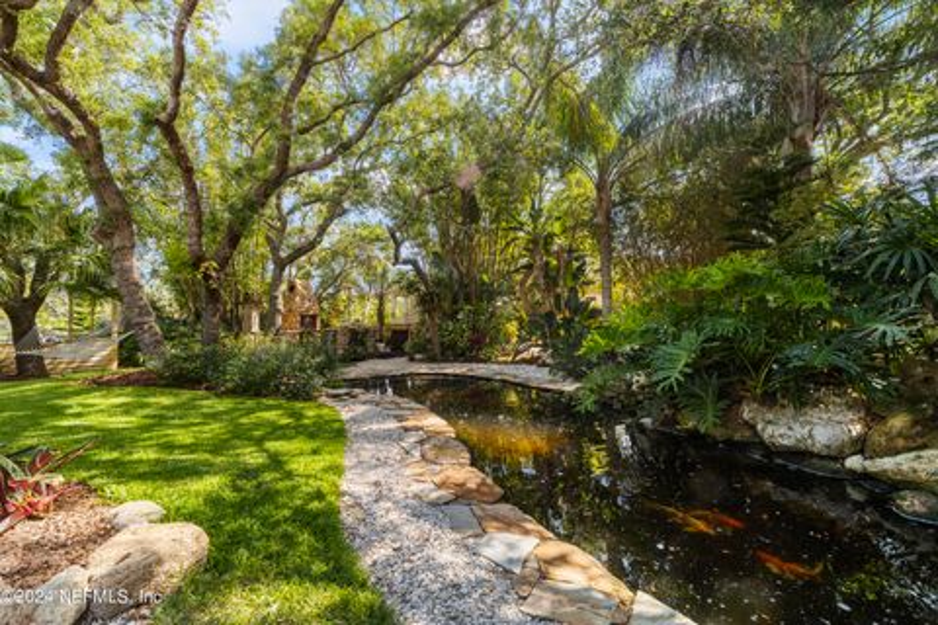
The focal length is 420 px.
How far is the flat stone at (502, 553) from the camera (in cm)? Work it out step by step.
Endpoints: (475, 541), (523, 565)
Physical size ≈ 31.8 cm
Size in pixels = √((523 − 475)² + (565 − 541)²) = 54 px
Depth = focal length × physical size ÷ size in pixels = 420 × 31.8 ÷ 54 = 247.3 cm
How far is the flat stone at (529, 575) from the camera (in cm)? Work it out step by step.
Endpoints: (538, 562), (516, 592)
Physical size ≈ 19.0 cm
Size in pixels = √((538 − 516)² + (592 − 562)²) = 37 px
Depth = focal length × physical size ÷ size in pixels = 420 × 19.0 ÷ 37 = 215.7 cm
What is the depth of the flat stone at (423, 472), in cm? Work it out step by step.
Endpoints: (406, 466), (436, 474)
Physical size ≈ 27.7 cm
Size in pixels = √((436 − 406)² + (474 − 466)²) = 31 px
Depth = focal length × physical size ÷ size in pixels = 420 × 27.7 ÷ 31 = 375.3 cm
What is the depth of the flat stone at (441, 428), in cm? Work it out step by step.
Endpoints: (423, 427), (455, 430)
Physical size ≈ 39.4 cm
Size in pixels = √((455 − 423)² + (430 − 427)²) = 32 px
Depth = focal length × physical size ÷ size in pixels = 420 × 39.4 ÷ 32 = 517.1 cm
